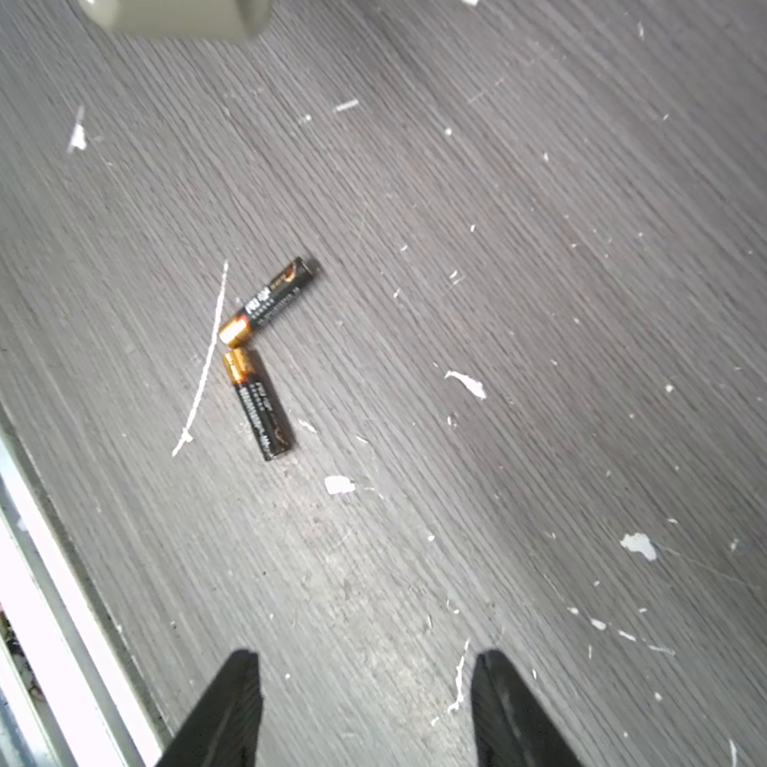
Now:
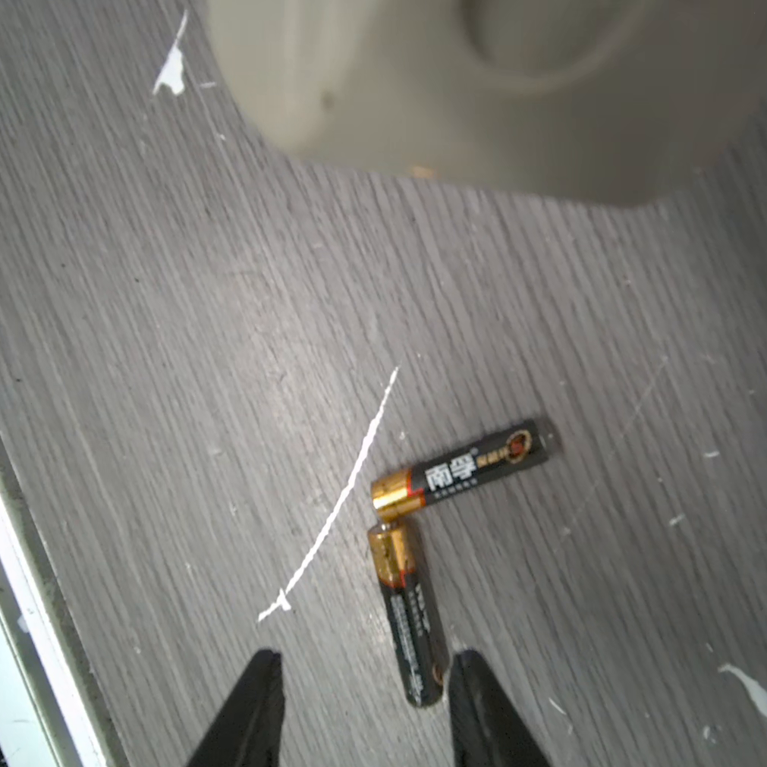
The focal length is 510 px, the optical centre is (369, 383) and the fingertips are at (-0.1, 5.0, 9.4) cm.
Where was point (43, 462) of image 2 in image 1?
[24, 398]
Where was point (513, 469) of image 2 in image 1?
[301, 294]
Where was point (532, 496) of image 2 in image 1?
[316, 308]
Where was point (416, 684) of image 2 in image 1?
[265, 442]
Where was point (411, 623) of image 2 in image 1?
[255, 403]
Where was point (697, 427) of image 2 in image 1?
[392, 235]
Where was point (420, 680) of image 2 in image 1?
[267, 438]
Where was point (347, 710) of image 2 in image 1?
[238, 497]
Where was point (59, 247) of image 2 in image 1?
[23, 258]
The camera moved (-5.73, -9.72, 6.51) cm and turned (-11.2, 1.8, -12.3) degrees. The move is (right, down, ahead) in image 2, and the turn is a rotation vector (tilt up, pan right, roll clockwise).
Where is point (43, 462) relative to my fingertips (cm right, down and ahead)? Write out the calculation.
Same point in image 1: (24, 398)
Lens distortion: small
With the camera's turn undone = (24, 398) rotated by (11.2, -1.8, 12.3) degrees = (6, 217)
Disparity in y = 217 - 462 = -245 px
Pixels from centre = 217 - 383 = -166 px
Depth = (focal length * move down - pixels from centre * move ahead) / disparity = (510 * (-9.72) - (-166) * 6.51) / (-245) = (-4957.2 - (-1080.66)) / (-245) = -3876.54 / (-245) = 15.8 cm
Right of the camera = (x - centre x) * depth / focal length = (43 - 369) * 15.8 / 510 = -10.1 cm
Down from the camera = (y - centre y) * depth / focal length = (462 - 383) * 15.8 / 510 = 2.4 cm
Offset = (right, down, depth) - fingertips = (-10.1, 2.4, 15.8) - (-0.1, 5.0, 9.4) = (-10.0, -2.6, 6.4) cm
Between the fingers? no
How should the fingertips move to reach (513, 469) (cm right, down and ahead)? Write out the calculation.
Same point in image 1: (301, 294)
Lens distortion: small
With the camera's turn undone = (301, 294) rotated by (11.2, -1.8, 12.3) degrees = (313, 171)
Disparity in y = 171 - 469 = -298 px
Pixels from centre = 171 - 383 = -212 px
Depth = (focal length * move down - pixels from centre * move ahead) / disparity = (510 * (-9.72) - (-212) * 6.51) / (-298) = (-4957.2 - (-1380.12)) / (-298) = -3577.08 / (-298) = 12.0 cm
Right of the camera = (x - centre x) * depth / focal length = (513 - 369) * 12.0 / 510 = 3.4 cm
Down from the camera = (y - centre y) * depth / focal length = (469 - 383) * 12.0 / 510 = 2.0 cm
Offset = (right, down, depth) - fingertips = (3.4, 2.0, 12.0) - (-0.1, 5.0, 9.4) = (3.5, -3.0, 2.6) cm
Between the fingers? no
